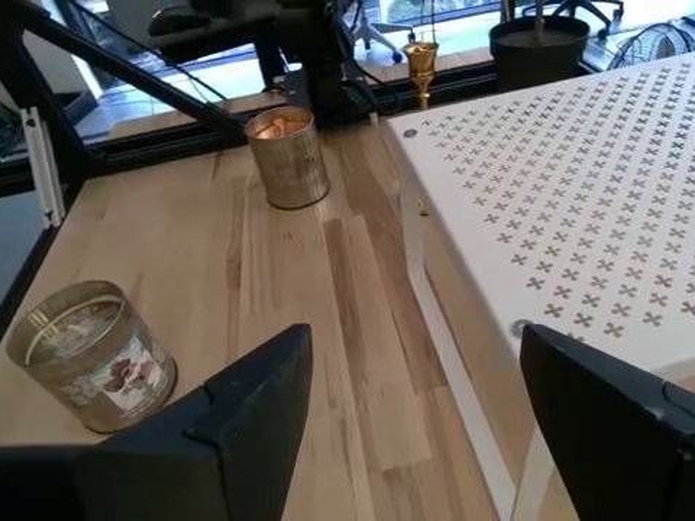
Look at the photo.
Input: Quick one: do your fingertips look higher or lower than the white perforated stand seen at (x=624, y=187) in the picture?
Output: lower
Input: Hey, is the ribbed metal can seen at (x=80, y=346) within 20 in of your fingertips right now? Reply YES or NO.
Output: YES
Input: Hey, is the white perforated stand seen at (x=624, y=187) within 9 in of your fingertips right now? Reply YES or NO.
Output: YES
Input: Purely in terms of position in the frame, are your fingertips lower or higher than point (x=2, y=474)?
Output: higher
